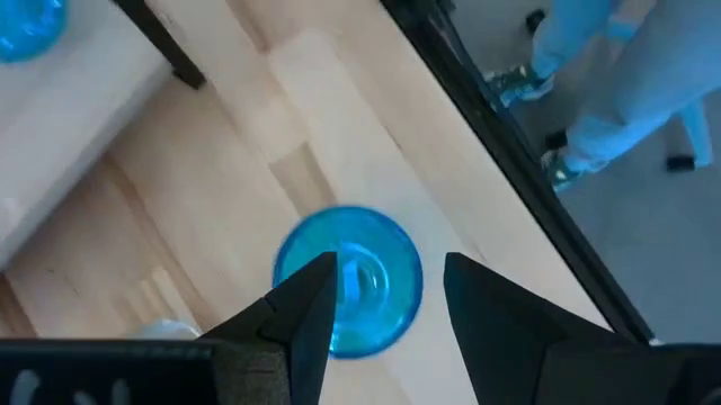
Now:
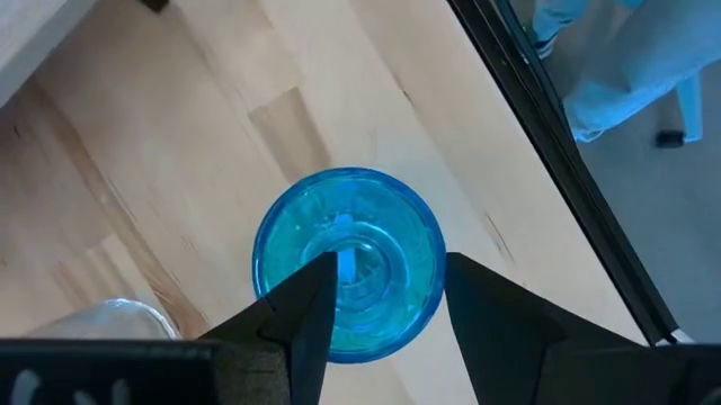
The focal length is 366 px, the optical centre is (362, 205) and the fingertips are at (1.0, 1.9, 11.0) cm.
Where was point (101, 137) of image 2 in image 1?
[153, 189]
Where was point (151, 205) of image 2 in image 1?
[191, 243]
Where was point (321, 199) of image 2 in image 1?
[326, 230]
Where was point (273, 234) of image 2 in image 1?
[287, 260]
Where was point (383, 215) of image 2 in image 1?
[373, 242]
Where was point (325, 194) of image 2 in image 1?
[329, 225]
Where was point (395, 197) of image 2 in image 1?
[382, 229]
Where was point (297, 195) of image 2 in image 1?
[307, 227]
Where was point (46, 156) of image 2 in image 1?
[111, 207]
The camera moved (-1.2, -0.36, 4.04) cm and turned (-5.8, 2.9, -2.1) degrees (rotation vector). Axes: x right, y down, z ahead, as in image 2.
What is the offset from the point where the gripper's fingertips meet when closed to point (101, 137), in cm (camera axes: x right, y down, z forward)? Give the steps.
Same point in image 1: (153, 189)
Lens distortion: small
With the camera's turn undone = (153, 189) rotated by (5.8, -2.9, 2.1) degrees = (127, 142)
Shift in x = 127 − 101 = 26 px
Pixels from centre = 127 − 362 = -235 px
Depth = (focal length × move right − pixels from centre × move ahead) ÷ shift = (366 × (-1.2) − (-235) × 4.04) ÷ 26 = (-439.2 − (-949.4)) ÷ 26 = 510.2 ÷ 26 = 19.6 cm
Right of the camera ≈ -14.2 cm
Down from the camera ≈ -3.7 cm
Offset = (right, down, depth) − fingertips = (-14.2, -3.7, 19.6) − (1.0, 1.9, 11.0) = (-15.2, -5.6, 8.6) cm
Between the fingers? no
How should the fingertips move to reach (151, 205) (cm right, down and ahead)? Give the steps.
Same point in image 1: (191, 243)
Lens distortion: small
With the camera's turn undone = (191, 243) rotated by (5.8, -2.9, 2.1) degrees = (168, 200)
Shift in x = 168 − 151 = 17 px
Pixels from centre = 168 − 362 = -194 px
Depth = (focal length × move right − pixels from centre × move ahead) ÷ shift = (366 × (-1.2) − (-194) × 4.04) ÷ 17 = (-439.2 − (-783.76)) ÷ 17 = 344.56 ÷ 17 = 20.3 cm
Right of the camera = (x − centre x) × depth ÷ focal length = (151 − 362) × 20.3 ÷ 366 = -11.7 cm
Down from the camera = (y − centre y) × depth ÷ focal length = (205 − 205) × 20.3 ÷ 366 = 0.0 cm
Offset = (right, down, depth) − fingertips = (-11.7, 0.0, 20.3) − (1.0, 1.9, 11.0) = (-12.7, -1.9, 9.3) cm
Between the fingers? no
